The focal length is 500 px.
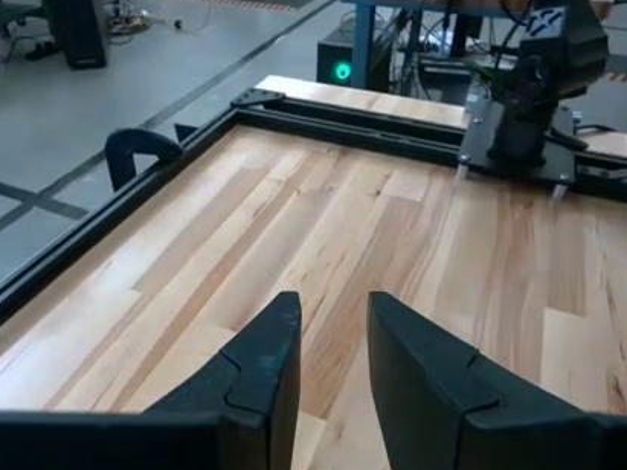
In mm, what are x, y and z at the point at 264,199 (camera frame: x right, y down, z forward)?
(-55, -40, 550)

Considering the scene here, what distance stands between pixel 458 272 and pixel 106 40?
356.2 centimetres

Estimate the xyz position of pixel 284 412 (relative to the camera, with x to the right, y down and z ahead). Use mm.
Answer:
(-4, 24, 68)

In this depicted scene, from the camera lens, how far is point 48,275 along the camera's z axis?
43.3cm

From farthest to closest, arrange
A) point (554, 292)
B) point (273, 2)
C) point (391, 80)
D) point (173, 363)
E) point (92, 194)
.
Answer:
point (273, 2)
point (391, 80)
point (92, 194)
point (554, 292)
point (173, 363)

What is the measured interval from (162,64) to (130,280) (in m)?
3.259

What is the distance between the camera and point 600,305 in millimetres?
432

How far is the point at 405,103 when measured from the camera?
0.744 metres

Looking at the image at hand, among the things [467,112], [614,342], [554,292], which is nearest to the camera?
[614,342]

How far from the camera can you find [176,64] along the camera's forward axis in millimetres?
3340

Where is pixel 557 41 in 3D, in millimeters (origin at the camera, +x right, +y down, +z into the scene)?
(239, -190, 491)

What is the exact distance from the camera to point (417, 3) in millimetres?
1504

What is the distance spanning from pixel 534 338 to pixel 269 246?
0.246 m

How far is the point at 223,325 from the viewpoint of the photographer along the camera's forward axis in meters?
0.403

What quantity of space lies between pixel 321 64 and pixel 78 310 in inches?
77.30

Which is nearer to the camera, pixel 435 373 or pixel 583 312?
pixel 435 373

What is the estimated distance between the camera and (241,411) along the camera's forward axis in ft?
0.190

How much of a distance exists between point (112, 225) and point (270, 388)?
1.567 ft

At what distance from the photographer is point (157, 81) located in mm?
3095

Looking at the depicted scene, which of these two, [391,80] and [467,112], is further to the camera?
[391,80]

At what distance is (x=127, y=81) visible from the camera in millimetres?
3091

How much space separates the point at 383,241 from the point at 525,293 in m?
0.136
